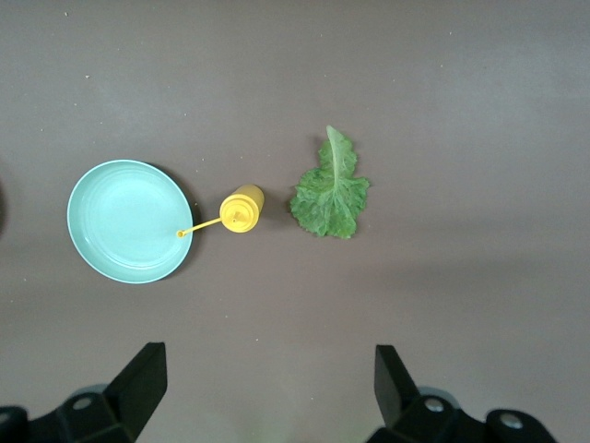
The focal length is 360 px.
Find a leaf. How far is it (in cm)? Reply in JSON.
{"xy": [328, 202], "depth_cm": 55.1}
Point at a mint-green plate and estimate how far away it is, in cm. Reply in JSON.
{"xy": [127, 209], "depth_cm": 57.2}
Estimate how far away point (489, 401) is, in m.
0.639
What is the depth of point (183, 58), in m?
0.528
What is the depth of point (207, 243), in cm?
58.7
